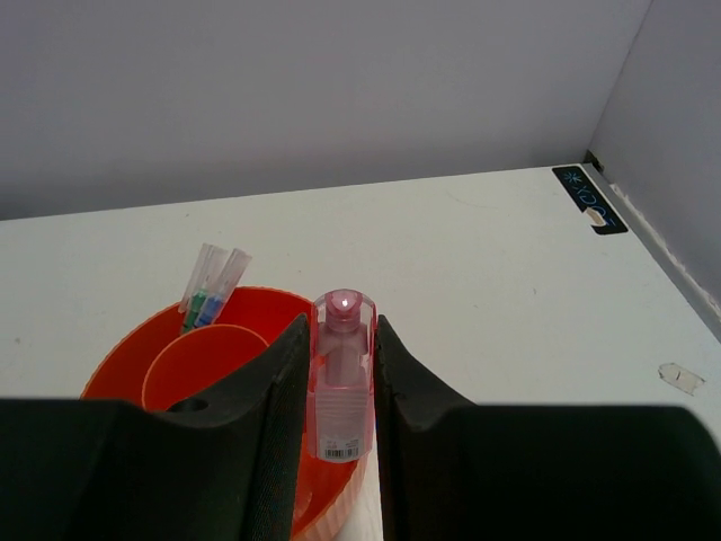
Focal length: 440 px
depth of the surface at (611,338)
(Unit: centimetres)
35.6 centimetres

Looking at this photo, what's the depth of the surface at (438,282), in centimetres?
39.5 centimetres

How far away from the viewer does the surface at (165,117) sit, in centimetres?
43.4 centimetres

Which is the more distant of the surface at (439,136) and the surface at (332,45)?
the surface at (439,136)

